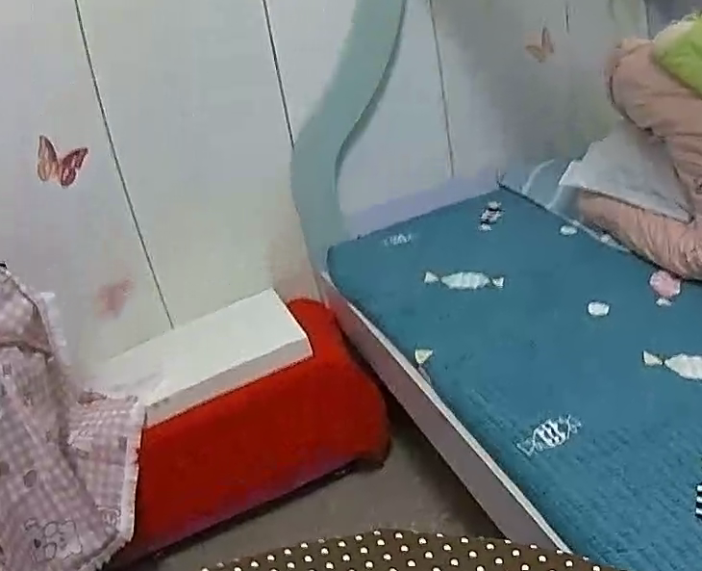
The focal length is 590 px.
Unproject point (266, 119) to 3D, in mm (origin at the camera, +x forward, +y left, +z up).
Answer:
(1336, 198, 387)

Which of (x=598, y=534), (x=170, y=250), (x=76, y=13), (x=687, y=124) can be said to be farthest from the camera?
(x=170, y=250)

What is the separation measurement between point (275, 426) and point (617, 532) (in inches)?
30.34

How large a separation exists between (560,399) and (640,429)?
0.135 meters

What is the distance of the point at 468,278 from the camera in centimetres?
120.2

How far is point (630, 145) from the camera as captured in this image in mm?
1171

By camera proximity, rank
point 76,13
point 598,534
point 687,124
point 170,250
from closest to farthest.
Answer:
point 598,534 → point 687,124 → point 76,13 → point 170,250

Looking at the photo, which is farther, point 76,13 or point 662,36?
point 76,13

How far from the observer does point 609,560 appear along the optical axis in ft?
1.862

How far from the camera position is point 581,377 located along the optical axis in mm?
856

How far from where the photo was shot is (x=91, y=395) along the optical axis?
1199 millimetres

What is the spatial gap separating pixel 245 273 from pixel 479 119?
2.325ft

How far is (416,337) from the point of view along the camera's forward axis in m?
1.062

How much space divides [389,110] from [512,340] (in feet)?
2.300

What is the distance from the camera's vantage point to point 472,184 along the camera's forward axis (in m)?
1.559

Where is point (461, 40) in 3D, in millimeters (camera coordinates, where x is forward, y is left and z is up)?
(1402, -253, 629)

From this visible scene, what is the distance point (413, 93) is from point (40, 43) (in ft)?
2.896

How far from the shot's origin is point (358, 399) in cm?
125.4

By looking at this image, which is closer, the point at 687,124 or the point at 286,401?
the point at 687,124

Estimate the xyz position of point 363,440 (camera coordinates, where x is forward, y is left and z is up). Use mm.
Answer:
(1297, -25, -344)

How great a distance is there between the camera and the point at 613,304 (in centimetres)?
101.6

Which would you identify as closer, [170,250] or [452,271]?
[452,271]

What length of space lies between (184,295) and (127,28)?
2.134 feet
